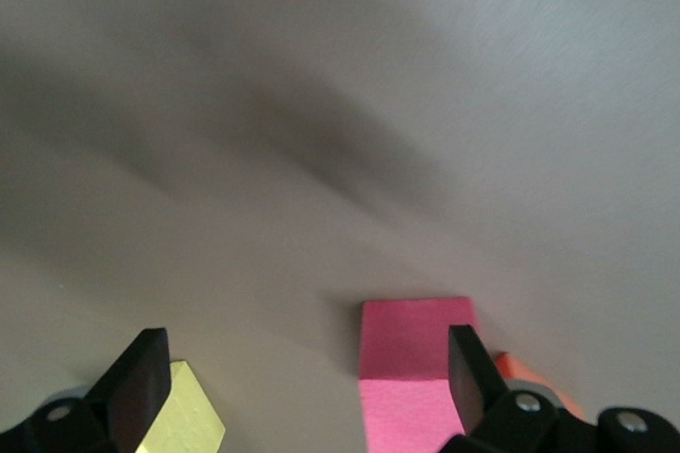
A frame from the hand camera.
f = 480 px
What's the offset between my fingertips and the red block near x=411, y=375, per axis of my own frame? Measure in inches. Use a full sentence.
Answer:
Expressed in the hand's own frame, the displacement to the red block near x=411, y=375 is 1.7 inches right, 1.8 inches down and 2.0 inches forward.
